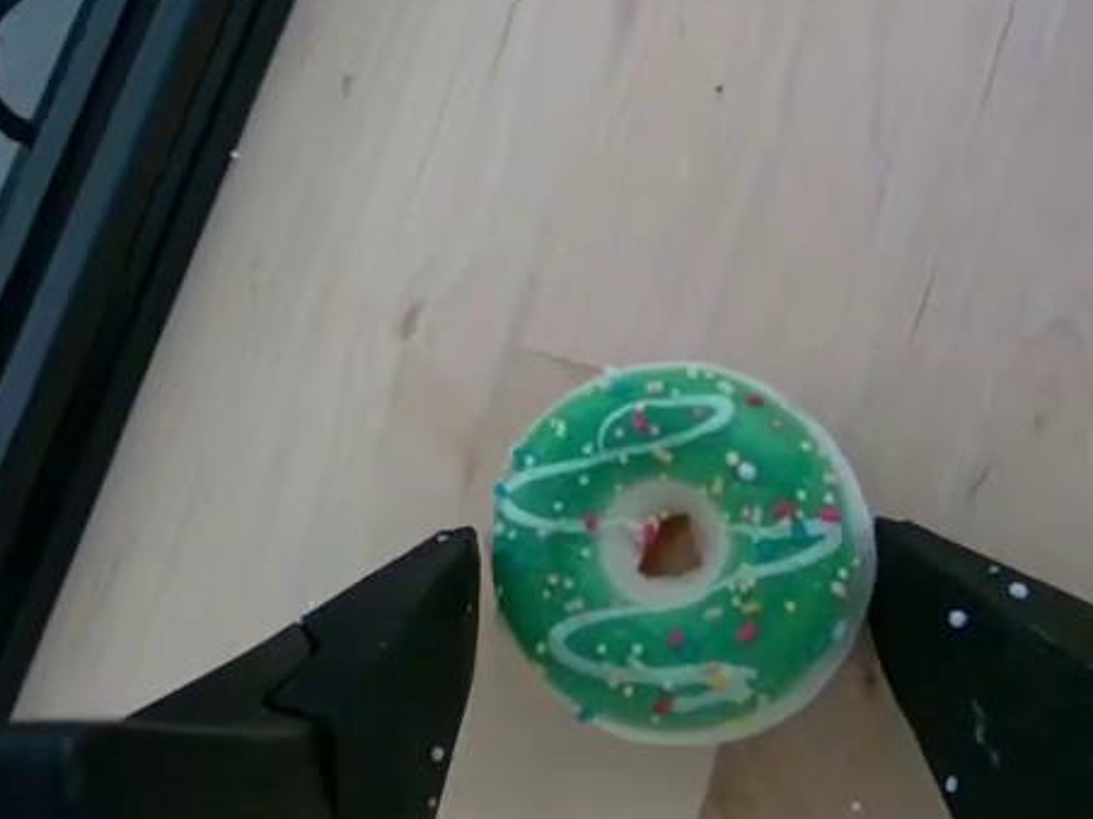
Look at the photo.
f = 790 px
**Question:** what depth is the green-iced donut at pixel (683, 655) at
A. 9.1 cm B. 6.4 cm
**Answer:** A

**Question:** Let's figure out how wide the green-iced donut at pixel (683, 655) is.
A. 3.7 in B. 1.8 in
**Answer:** B

